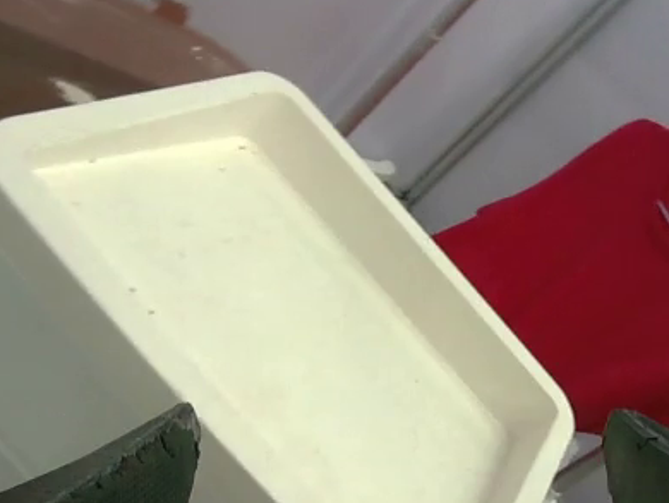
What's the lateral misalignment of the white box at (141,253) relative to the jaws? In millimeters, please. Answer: Left 112 mm.
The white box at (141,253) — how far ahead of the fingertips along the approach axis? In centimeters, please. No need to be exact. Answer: Around 12 cm.
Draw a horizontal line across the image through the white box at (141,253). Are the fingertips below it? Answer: Yes.
